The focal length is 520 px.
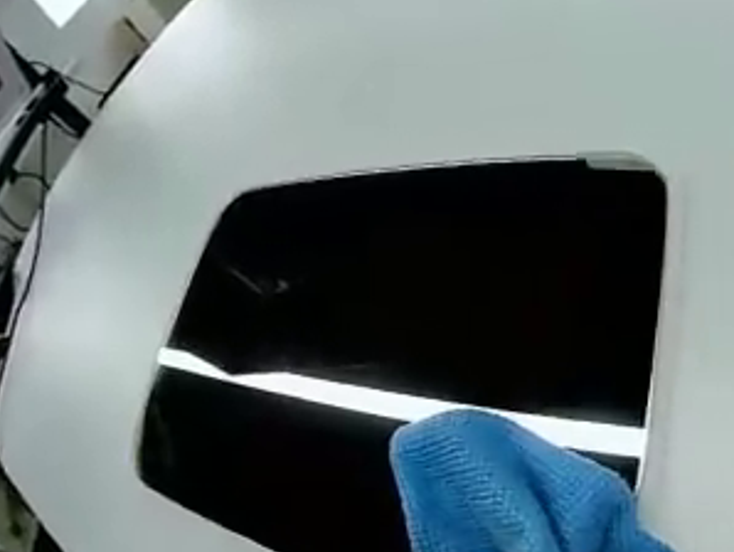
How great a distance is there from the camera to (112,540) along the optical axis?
21.9 centimetres

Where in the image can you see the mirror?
(424, 328)

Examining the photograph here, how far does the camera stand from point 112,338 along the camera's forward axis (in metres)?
0.296

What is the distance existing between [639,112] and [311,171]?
0.503 feet

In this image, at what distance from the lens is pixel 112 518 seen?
225mm

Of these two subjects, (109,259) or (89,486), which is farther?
(109,259)

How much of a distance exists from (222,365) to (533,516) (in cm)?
15.5

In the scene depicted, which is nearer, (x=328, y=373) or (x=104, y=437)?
(x=328, y=373)

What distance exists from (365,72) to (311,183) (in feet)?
0.275

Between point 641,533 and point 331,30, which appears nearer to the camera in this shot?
point 641,533

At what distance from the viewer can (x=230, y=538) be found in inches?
6.95

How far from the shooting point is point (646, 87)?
0.587ft

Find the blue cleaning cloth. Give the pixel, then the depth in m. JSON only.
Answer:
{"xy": [511, 501], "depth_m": 0.098}

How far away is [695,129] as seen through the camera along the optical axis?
6.19 inches

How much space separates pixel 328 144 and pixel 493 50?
94 mm

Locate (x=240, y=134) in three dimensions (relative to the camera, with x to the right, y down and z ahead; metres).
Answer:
(-0.087, -0.092, 0.325)

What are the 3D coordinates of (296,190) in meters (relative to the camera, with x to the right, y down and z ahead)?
(-0.035, -0.041, 0.251)

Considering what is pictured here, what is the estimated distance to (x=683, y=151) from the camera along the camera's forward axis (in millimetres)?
155

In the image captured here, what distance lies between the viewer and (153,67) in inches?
25.03
